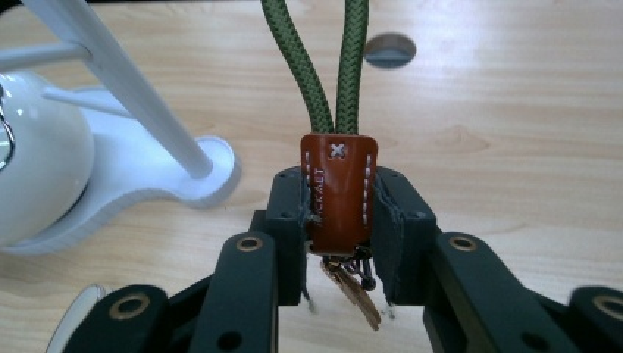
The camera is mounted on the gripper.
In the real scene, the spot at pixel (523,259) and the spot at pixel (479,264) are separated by 0.171 metres, point to point.
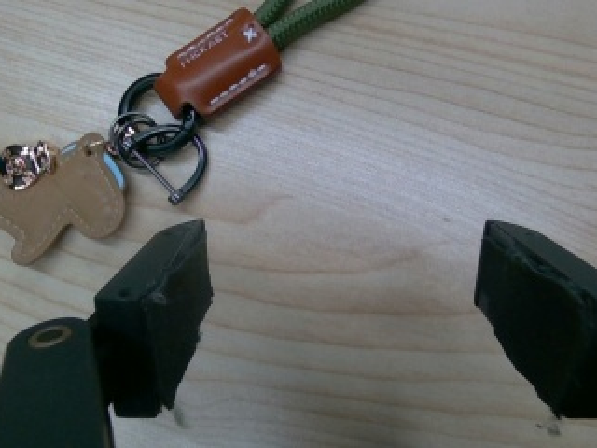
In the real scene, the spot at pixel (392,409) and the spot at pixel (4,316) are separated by 0.133 metres, point to point.
